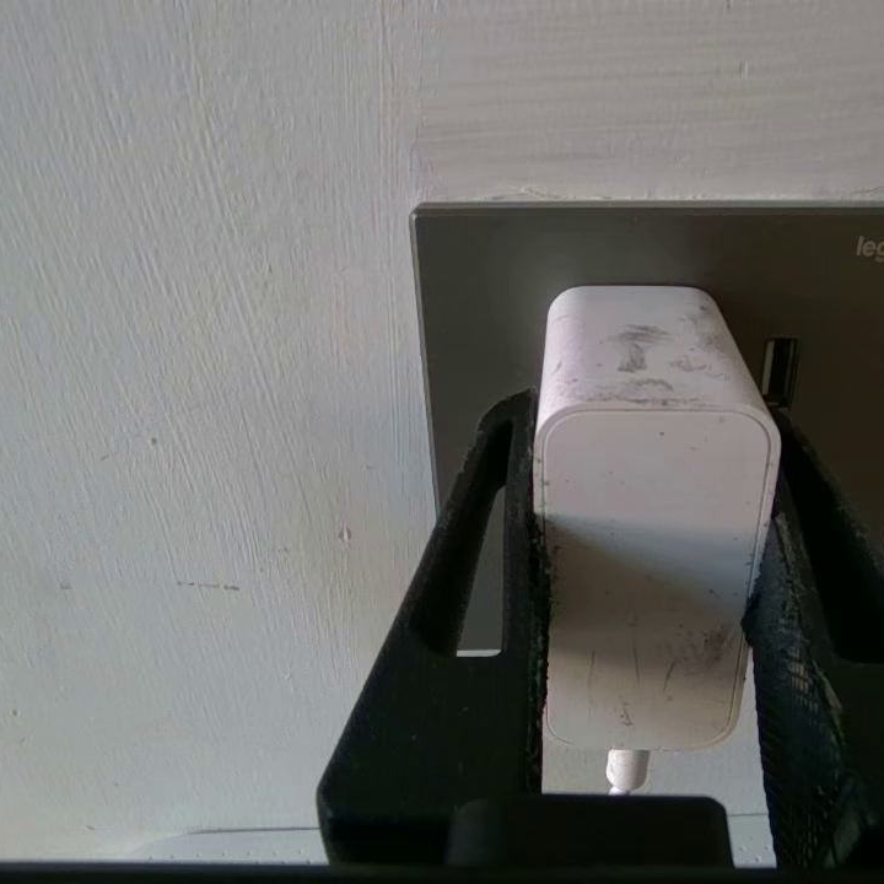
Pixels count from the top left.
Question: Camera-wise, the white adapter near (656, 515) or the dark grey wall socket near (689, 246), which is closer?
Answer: the white adapter

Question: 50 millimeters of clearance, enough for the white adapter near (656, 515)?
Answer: yep

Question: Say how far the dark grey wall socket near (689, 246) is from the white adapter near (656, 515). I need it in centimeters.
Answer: 5.2 centimeters

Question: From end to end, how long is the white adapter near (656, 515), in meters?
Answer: 0.070 meters

